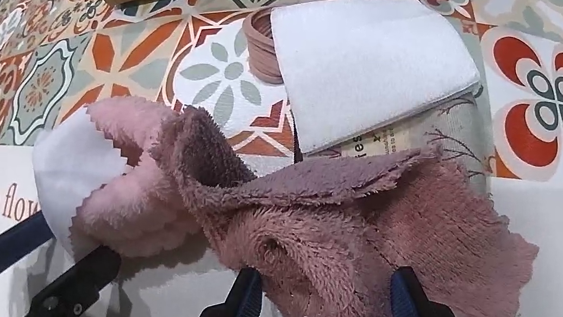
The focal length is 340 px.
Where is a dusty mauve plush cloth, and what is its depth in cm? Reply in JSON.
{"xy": [327, 229], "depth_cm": 10.2}
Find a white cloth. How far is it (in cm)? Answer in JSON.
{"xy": [363, 64], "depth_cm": 13.0}
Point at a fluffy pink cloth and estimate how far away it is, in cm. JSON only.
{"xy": [137, 214], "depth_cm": 10.3}
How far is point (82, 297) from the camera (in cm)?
10.5
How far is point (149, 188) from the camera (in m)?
0.101
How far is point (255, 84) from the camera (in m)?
0.165
